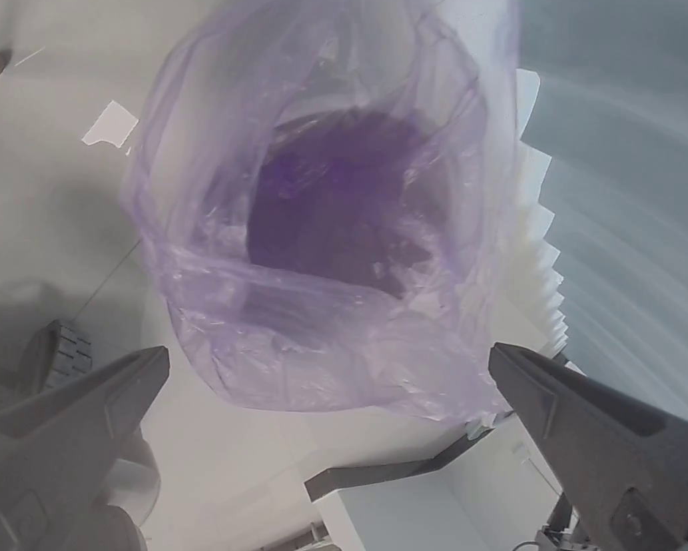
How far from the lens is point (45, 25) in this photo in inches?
8.07

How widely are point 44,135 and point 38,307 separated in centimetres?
27.1

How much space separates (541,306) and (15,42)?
4.944ft

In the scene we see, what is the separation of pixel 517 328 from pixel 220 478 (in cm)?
112.0

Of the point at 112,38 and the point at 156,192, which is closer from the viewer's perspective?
the point at 112,38

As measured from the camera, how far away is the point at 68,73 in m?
0.25

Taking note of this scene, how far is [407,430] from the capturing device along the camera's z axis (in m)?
1.50

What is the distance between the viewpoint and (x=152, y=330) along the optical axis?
0.51 meters

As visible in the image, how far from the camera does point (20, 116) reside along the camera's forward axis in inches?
9.79

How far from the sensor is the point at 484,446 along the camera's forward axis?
2098mm

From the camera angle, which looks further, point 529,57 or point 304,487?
point 304,487

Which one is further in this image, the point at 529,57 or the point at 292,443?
the point at 292,443

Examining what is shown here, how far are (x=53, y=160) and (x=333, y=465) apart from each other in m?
1.45

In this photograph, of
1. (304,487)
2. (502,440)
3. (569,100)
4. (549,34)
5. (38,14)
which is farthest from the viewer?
(502,440)

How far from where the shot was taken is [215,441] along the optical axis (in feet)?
2.81

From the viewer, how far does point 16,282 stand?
0.37m

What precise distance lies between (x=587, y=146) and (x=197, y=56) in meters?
0.57

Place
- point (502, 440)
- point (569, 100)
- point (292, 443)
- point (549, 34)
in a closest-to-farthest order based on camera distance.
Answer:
point (549, 34)
point (569, 100)
point (292, 443)
point (502, 440)

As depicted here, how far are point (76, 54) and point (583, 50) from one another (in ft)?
1.82

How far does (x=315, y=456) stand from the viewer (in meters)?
1.22

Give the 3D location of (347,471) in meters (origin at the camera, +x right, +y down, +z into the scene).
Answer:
(0.025, 0.866, 1.489)

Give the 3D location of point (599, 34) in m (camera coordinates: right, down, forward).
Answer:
(0.292, -0.243, 0.269)

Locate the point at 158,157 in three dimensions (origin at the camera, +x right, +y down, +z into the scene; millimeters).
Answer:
(-212, -125, 343)
